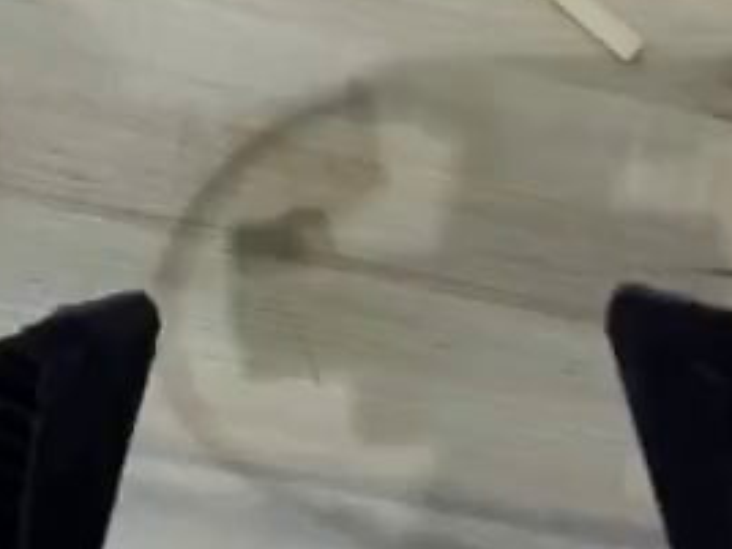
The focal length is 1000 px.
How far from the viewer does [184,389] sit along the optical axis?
401 mm

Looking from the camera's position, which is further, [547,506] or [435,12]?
[547,506]

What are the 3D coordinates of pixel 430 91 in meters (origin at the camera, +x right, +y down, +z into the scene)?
(0.025, -0.072, 0.389)

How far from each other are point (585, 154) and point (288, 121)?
119mm

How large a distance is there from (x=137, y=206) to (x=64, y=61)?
0.203 feet

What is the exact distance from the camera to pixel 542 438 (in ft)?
1.348

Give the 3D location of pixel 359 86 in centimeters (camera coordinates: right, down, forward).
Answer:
(-0.3, -7.4, 38.8)

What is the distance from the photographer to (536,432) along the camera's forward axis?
41.1 cm

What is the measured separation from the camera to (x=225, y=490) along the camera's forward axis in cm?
40.8

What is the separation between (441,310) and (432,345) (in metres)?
0.015

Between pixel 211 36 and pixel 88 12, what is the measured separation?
47 millimetres

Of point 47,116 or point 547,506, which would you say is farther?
point 547,506

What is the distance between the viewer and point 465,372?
0.406 metres

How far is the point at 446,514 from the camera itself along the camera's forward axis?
1.357 feet

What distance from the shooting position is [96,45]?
1.252 feet

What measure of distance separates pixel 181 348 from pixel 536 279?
14.4cm

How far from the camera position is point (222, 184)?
0.391 m

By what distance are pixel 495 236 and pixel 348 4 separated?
108 millimetres

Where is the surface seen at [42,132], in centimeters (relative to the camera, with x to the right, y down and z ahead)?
(-12.5, -5.5, 38.5)

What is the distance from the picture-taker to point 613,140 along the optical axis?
395 millimetres
